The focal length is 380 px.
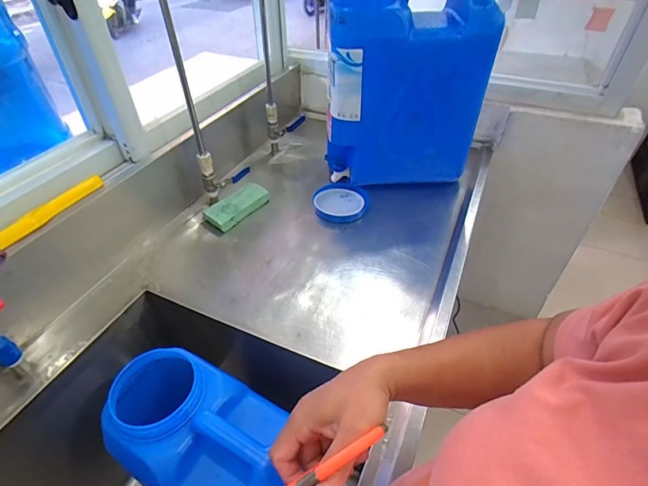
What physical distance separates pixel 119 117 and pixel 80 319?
1.218 feet

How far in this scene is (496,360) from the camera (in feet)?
1.19

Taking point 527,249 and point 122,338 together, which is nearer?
point 122,338

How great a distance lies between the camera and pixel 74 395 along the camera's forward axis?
597 millimetres

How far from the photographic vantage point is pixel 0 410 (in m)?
0.54

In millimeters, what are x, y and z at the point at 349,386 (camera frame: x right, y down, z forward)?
(23, 127, 338)

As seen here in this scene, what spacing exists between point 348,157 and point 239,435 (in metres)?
0.61

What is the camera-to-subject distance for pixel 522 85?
37.36 inches

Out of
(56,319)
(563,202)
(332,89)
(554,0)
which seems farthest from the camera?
(554,0)

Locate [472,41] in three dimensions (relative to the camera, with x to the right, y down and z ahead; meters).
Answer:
(0.258, -0.351, 0.662)

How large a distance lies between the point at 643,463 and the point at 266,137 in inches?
39.56

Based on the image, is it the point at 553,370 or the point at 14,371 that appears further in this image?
the point at 14,371

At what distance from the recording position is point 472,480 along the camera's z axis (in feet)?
0.71

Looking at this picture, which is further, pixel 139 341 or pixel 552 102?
pixel 552 102

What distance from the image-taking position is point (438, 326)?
24.77 inches

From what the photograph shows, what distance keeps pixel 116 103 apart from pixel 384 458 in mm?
727

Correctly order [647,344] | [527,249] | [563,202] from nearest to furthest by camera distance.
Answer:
1. [647,344]
2. [563,202]
3. [527,249]

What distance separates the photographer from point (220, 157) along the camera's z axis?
1.00 meters

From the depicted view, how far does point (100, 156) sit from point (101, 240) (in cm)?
17.7

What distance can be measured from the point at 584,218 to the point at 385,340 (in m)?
0.78

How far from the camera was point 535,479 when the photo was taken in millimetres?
194

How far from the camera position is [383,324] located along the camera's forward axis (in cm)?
64.1

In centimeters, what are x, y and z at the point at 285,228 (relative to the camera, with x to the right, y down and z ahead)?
(-8.1, -3.0, 80.8)
